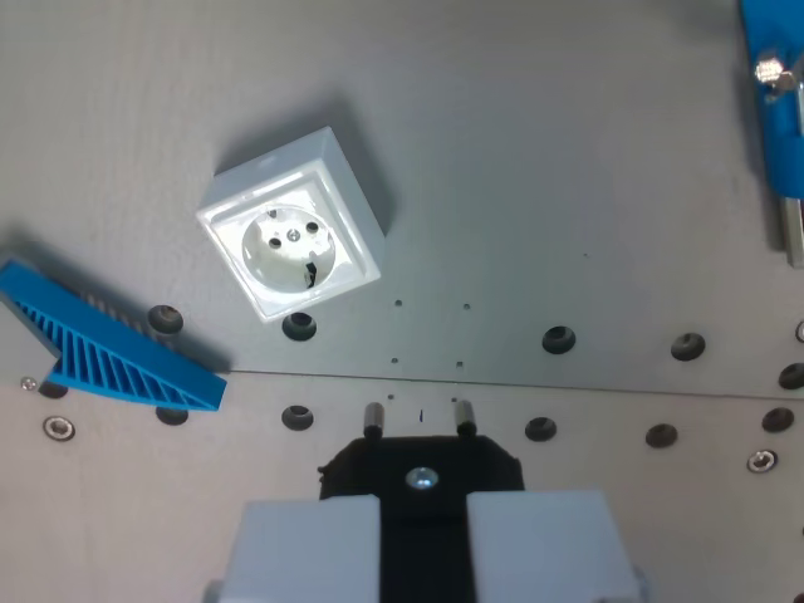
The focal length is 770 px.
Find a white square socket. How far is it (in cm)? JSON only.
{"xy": [289, 220], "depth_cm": 34.2}
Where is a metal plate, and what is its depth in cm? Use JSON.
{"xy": [554, 156], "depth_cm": 36.5}
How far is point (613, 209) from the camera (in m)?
0.378
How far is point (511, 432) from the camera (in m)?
0.446
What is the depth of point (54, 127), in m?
0.358
